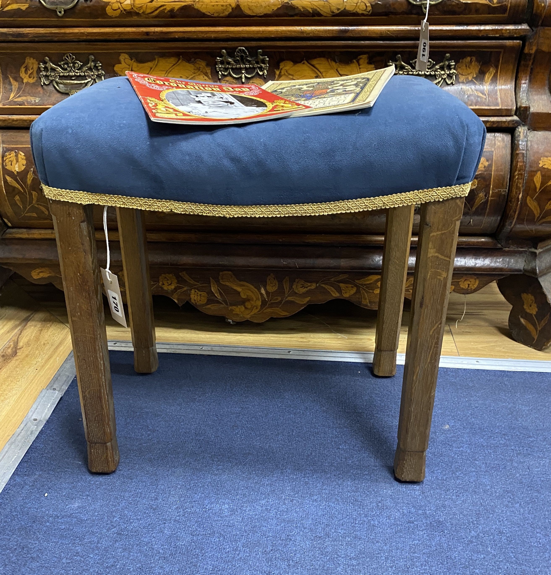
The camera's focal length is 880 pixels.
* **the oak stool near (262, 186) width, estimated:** 40.8 centimeters
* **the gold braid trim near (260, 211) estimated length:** 42.5 centimeters
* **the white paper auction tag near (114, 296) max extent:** 6.5 centimeters
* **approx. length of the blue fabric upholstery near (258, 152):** 44.1 centimeters
